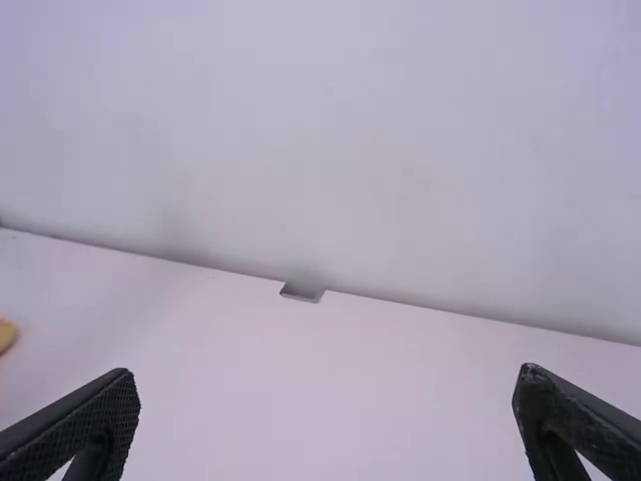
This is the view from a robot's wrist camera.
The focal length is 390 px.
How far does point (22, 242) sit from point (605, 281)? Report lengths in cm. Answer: I'd say 99.0 cm.
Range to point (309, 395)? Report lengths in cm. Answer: I'd estimate 45.4 cm.
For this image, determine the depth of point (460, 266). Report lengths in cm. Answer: Around 52.1 cm.
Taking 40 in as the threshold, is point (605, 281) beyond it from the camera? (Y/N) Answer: N
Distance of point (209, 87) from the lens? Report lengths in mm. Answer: That's 495 mm.
